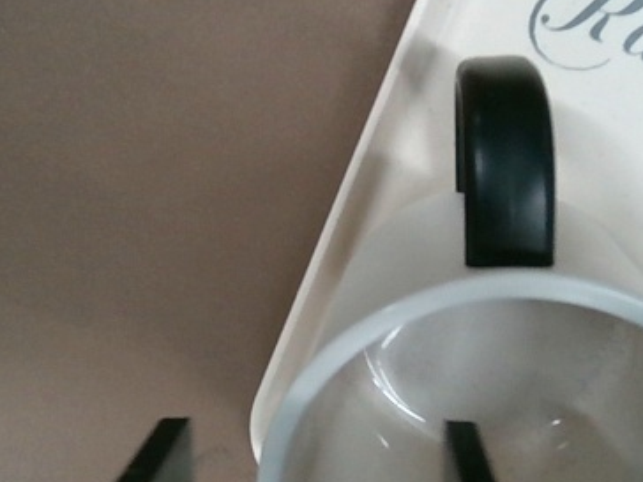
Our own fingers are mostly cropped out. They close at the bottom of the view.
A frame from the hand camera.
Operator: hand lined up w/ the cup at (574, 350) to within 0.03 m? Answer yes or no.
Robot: No
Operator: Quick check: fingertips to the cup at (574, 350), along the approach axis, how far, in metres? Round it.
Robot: 0.04 m
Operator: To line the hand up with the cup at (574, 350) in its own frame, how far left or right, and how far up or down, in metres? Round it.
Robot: Right by 0.07 m / up by 0.02 m
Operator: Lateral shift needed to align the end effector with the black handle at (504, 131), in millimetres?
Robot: Right by 35 mm
